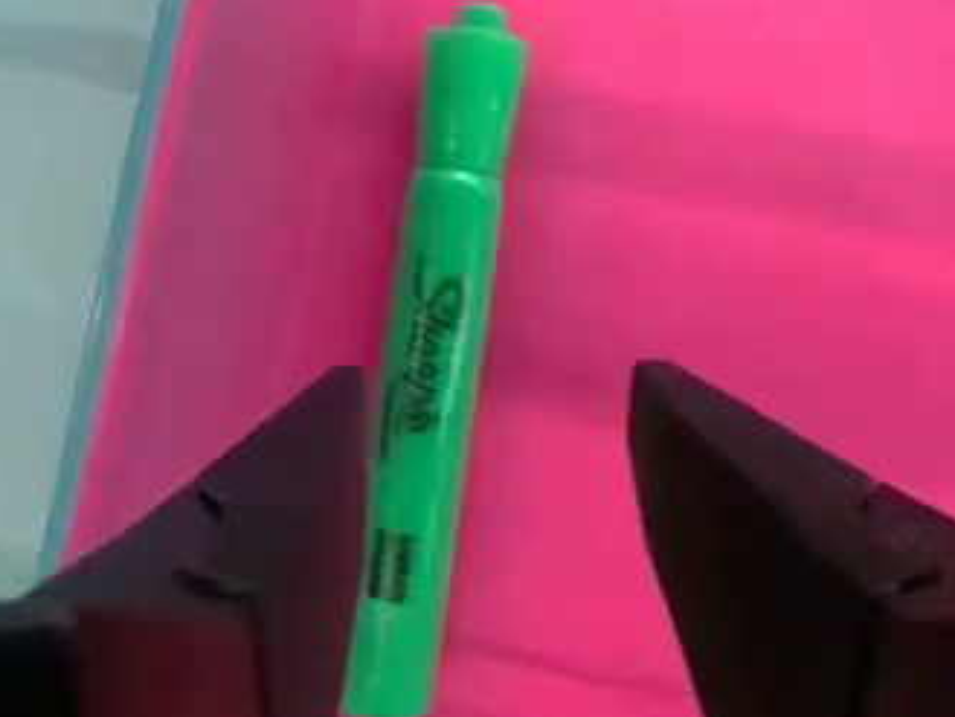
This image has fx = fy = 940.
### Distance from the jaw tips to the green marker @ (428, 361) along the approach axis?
Approx. 42mm

